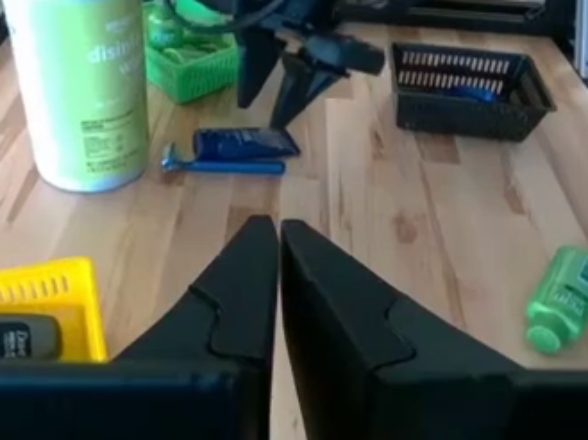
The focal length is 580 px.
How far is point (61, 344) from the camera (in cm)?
39.3
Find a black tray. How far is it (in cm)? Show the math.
Location: (431, 68)
Opposite edges: (393, 85), (551, 101)
Size in the image = √((551 − 393)² + (101 − 85)²) = 159 px
Actual size ≈ 16.5 cm
Depth = focal length × actual size ÷ size in the image = 580 × 16.5 ÷ 159 = 60.2 cm
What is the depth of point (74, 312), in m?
0.398
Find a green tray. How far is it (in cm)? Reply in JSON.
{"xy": [190, 79], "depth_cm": 62.4}
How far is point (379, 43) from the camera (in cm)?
77.2
